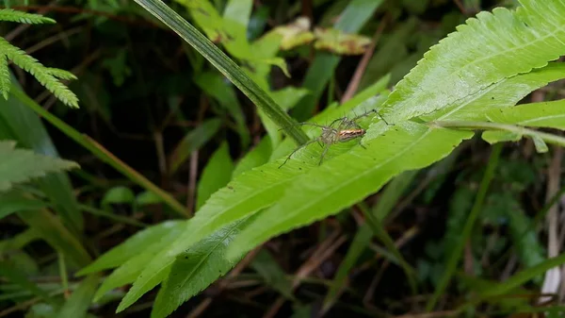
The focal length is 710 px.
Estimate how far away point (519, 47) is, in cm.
18.5
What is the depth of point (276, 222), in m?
0.149
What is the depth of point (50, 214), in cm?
27.9
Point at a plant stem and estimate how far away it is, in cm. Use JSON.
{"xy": [100, 151], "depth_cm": 24.6}
